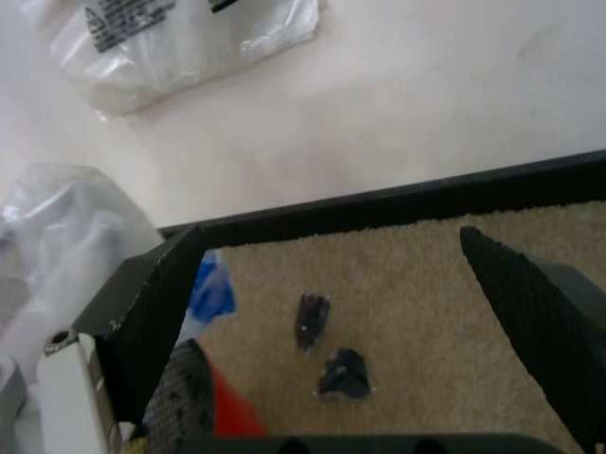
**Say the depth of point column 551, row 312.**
about 3.1 inches

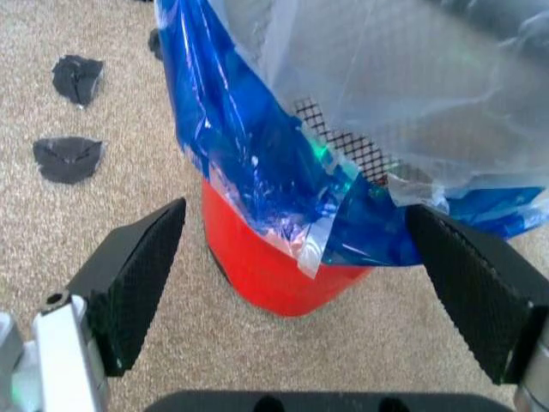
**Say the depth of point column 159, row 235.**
about 4.0 inches

